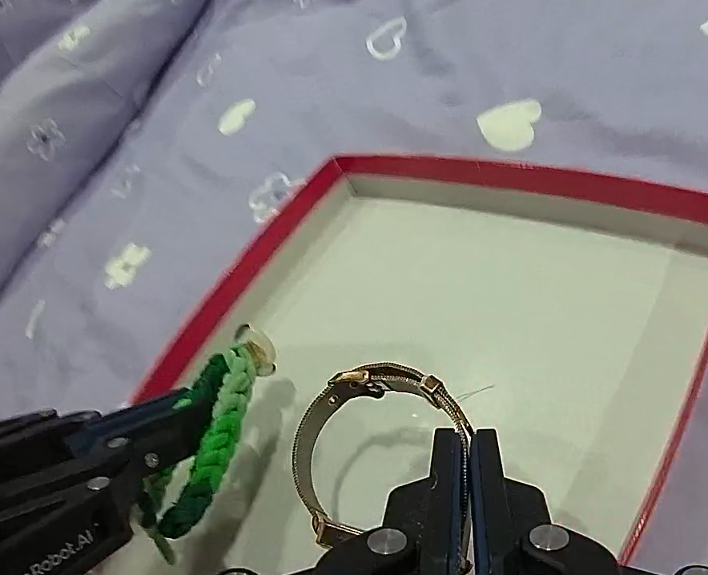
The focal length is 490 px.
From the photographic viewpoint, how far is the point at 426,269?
216 mm

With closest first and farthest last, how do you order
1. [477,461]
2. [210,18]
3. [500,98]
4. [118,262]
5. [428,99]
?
[477,461] → [500,98] → [428,99] → [118,262] → [210,18]

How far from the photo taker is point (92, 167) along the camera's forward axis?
53.0 cm

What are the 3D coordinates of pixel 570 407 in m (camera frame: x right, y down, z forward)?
(0.069, 0.039, 0.145)

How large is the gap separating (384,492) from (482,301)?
83 mm

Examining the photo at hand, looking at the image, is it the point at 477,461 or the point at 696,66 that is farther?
the point at 696,66

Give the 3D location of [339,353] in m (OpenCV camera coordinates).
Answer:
(-0.006, 0.028, 0.210)

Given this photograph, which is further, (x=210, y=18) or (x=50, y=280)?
(x=210, y=18)

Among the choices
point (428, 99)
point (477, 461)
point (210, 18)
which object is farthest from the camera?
point (210, 18)

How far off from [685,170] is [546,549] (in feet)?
0.596

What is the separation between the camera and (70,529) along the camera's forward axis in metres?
0.095

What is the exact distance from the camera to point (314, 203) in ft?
0.883

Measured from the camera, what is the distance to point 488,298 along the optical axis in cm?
18.9

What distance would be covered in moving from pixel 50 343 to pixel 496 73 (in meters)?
0.384

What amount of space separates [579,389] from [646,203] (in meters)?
0.075

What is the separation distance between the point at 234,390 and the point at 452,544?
11.7 cm

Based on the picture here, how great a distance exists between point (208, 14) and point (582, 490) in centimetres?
65.0

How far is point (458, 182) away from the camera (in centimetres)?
22.3

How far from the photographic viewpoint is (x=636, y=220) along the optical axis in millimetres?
166

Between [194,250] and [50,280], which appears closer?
[194,250]

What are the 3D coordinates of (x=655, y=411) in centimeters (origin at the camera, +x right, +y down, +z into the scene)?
(9.2, 3.8, 12.8)

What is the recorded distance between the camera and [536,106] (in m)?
0.248

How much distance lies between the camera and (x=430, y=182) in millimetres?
235
